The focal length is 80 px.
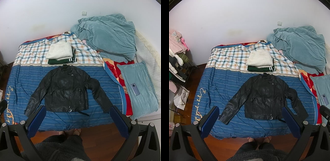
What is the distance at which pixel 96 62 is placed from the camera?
83.2 cm

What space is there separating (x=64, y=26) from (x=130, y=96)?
4.281 feet

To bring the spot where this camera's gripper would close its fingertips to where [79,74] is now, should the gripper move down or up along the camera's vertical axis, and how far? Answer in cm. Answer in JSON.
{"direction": "up", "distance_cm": 10.3}

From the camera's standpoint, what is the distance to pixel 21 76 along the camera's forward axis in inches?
27.58

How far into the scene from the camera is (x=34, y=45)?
97.6 centimetres

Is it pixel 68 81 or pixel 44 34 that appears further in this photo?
pixel 44 34

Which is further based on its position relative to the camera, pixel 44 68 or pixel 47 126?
pixel 44 68

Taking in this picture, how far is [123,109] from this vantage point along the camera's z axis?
0.611 metres

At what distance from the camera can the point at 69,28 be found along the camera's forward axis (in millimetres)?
1062

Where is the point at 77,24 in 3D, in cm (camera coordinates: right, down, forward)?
(-3.5, -83.9, 94.7)

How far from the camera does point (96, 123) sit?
550 millimetres

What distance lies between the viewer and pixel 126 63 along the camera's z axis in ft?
2.775

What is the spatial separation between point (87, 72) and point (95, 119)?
440 millimetres

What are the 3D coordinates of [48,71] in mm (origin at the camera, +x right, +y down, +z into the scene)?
(-332, -94, 756)

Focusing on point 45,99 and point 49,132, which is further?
point 49,132

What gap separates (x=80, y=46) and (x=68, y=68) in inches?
14.06

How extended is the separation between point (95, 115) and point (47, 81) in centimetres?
50.4

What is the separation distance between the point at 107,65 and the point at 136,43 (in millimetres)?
526

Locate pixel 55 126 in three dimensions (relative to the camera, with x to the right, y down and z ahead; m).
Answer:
(-0.192, 0.352, 0.506)

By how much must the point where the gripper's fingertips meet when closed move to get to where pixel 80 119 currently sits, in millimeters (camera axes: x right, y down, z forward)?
(4, 250, 419)

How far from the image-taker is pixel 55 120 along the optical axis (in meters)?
0.515

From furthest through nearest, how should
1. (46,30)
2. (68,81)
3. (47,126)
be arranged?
(46,30), (68,81), (47,126)

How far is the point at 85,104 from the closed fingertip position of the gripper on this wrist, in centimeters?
50.0

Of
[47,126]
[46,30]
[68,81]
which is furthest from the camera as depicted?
[46,30]

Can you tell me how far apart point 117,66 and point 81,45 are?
505 millimetres

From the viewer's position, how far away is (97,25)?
0.732 meters

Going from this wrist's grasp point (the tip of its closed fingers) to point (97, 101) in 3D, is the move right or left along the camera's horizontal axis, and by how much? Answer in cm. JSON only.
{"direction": "right", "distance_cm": 15.1}
